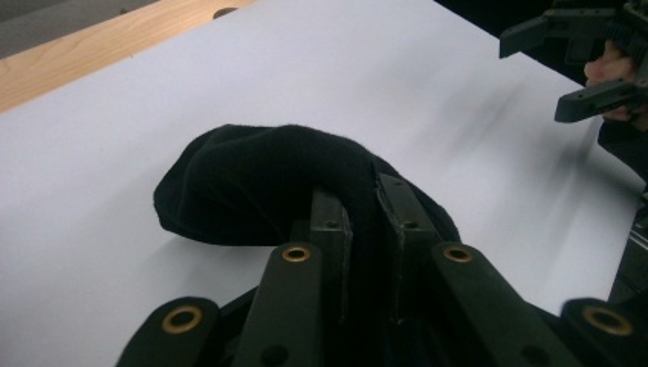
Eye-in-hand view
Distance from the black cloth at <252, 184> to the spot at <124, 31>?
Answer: 40.0 cm
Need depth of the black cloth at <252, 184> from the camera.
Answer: 10.8 cm
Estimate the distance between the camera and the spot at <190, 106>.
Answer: 32.9 cm
